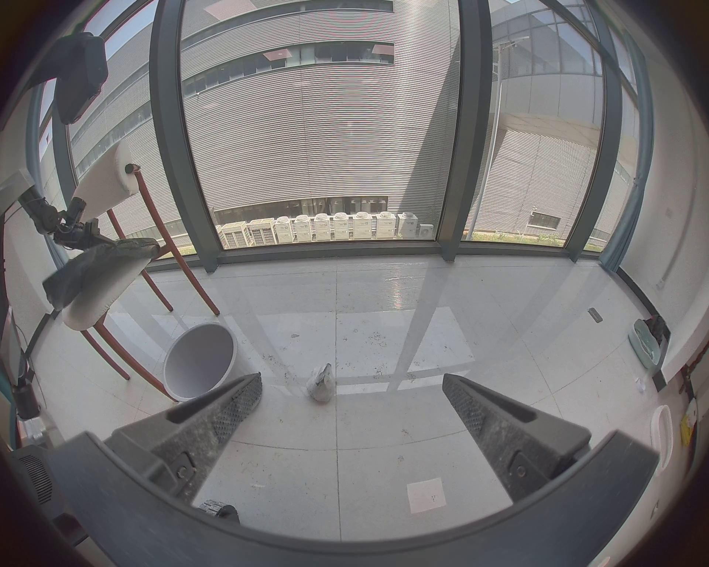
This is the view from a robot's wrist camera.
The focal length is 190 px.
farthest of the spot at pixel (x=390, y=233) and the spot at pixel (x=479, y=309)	the spot at pixel (x=390, y=233)
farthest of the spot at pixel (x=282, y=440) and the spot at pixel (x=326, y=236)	the spot at pixel (x=326, y=236)
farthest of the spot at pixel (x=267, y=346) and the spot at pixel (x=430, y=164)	the spot at pixel (x=430, y=164)
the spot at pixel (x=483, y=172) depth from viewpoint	0.86 meters
